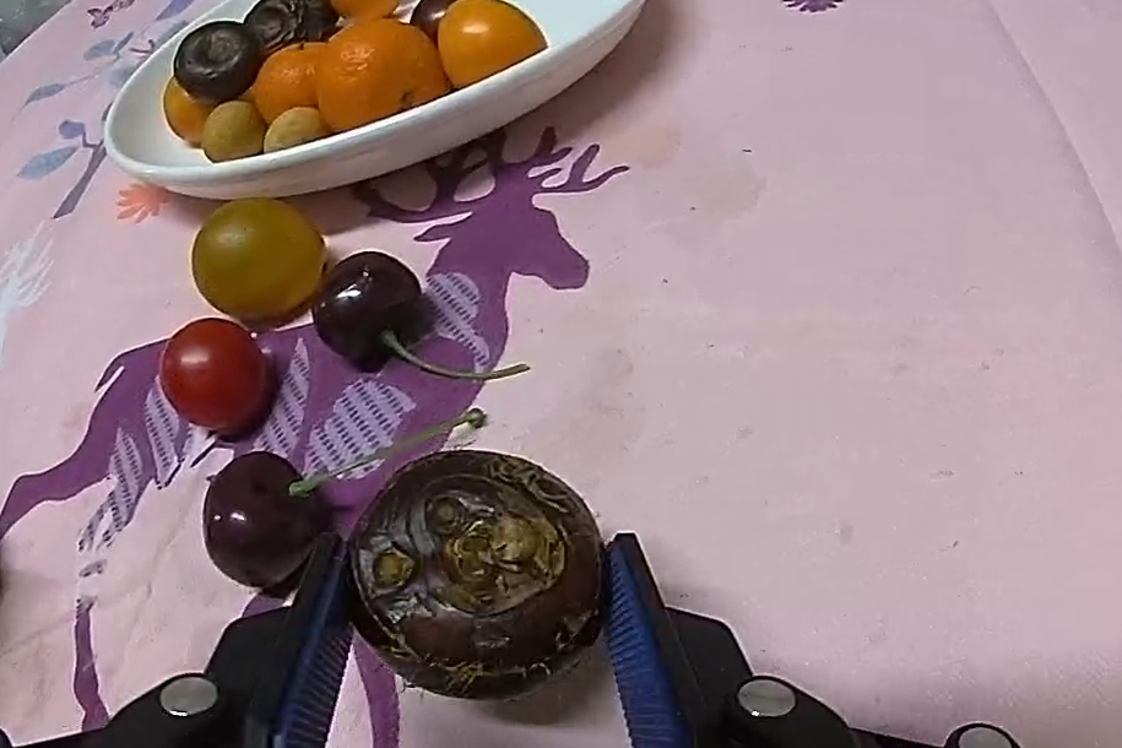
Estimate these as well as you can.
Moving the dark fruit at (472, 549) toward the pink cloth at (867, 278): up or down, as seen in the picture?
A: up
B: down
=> A
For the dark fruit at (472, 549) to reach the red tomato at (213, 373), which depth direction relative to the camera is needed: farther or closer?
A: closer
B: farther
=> B
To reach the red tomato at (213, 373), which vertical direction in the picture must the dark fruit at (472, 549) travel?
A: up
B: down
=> A
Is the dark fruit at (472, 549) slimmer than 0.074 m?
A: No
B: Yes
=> B
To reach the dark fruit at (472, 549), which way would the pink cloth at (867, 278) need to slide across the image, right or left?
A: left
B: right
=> A
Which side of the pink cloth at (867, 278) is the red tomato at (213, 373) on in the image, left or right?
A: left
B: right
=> A
